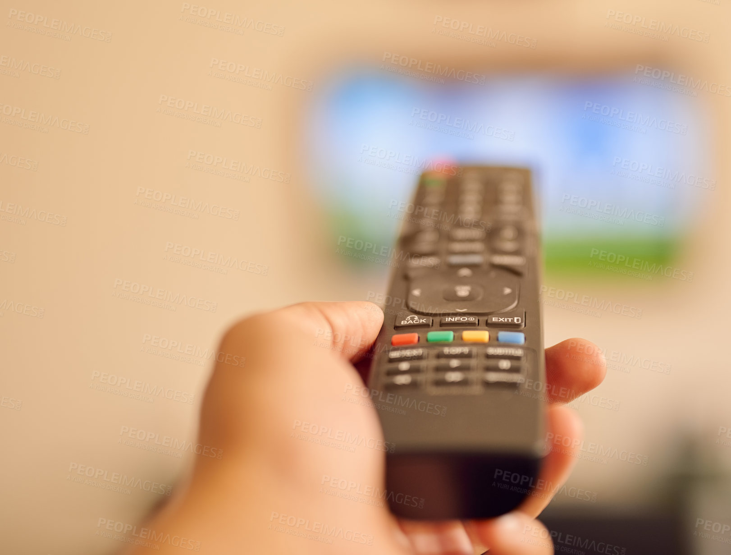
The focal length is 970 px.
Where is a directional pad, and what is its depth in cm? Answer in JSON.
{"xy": [463, 291], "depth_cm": 34.0}
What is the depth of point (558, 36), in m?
0.503
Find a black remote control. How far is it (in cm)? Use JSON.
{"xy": [463, 347], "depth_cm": 31.1}
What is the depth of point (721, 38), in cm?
50.2
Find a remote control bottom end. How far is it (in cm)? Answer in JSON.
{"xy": [458, 485], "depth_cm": 27.7}
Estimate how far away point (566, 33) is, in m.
0.502
